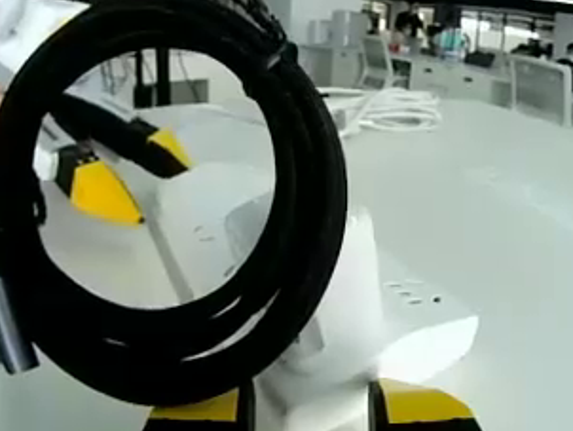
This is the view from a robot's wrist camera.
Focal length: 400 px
Say the depth of point [551, 74].

174.9 cm

What's the distance to point [325, 270] from the camera position?

8.1 cm

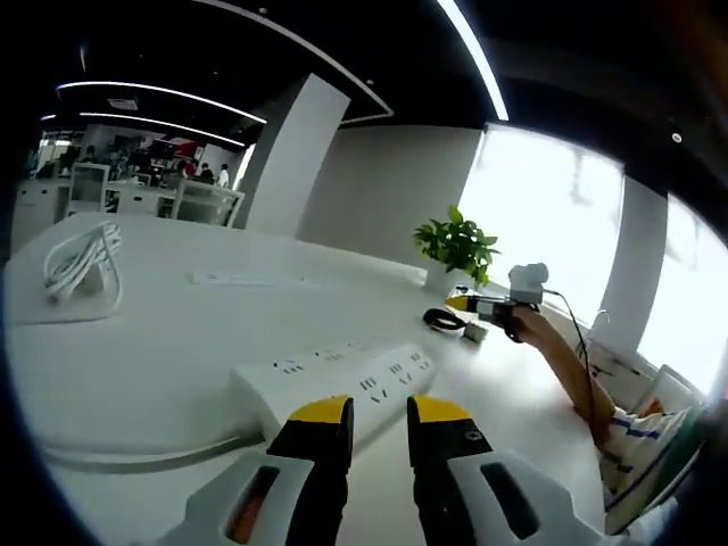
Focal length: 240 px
Say the depth of point [522, 221].

204.2 cm

What's the distance to point [279, 190] from the camera position?

262.1 cm

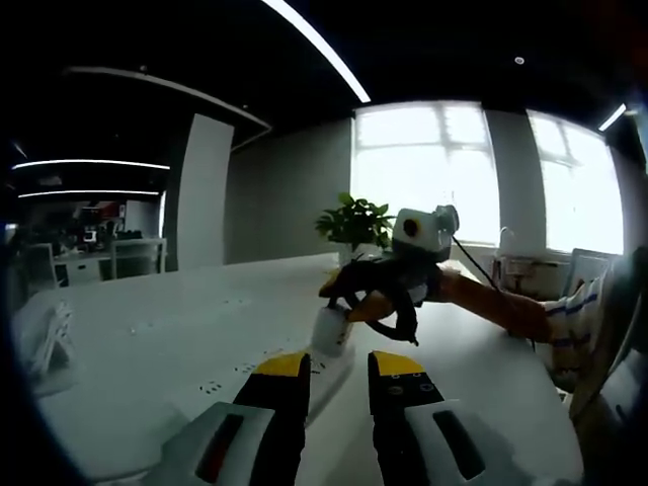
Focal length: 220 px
Say the depth of point [350, 192].

252.3 cm

What's the distance to point [369, 431] from the camera position?

13.3 cm

